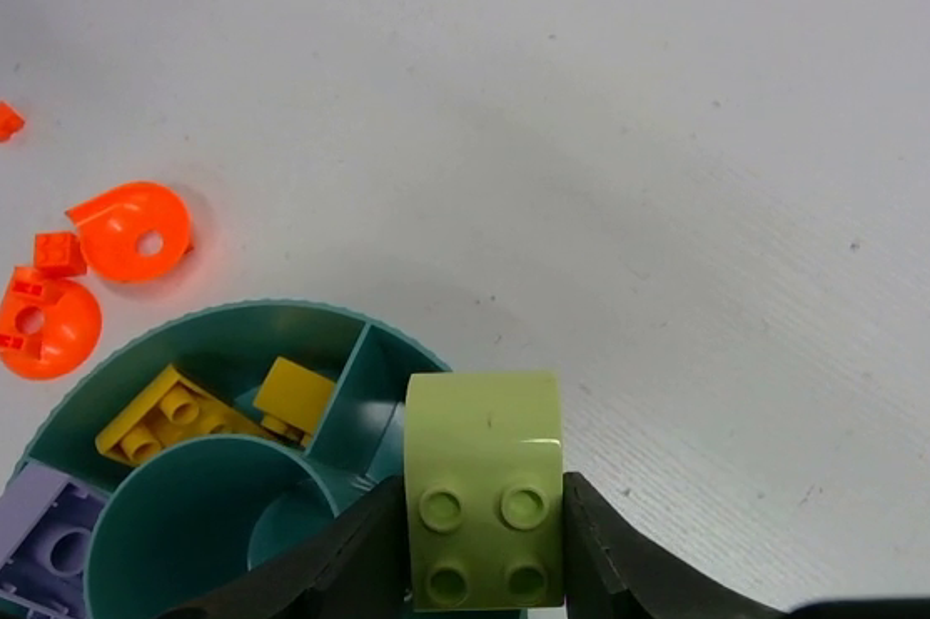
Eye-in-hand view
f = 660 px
In the OpenGL convention, where the camera looks down the negative z axis, which object has a z value nearer to zero, the purple brick at pixel (30,541) or the small orange brick at pixel (57,251)?
The purple brick
If the camera's view of one object were obstructed by the other after lining them up, which would be doing the obstructing, the purple brick at pixel (30,541) or the small orange brick at pixel (57,251)?
The purple brick
Suppose the image is cut down the middle and the two halves trade places. Would the purple brick at pixel (30,541) then sit in the right-hand half?
Yes
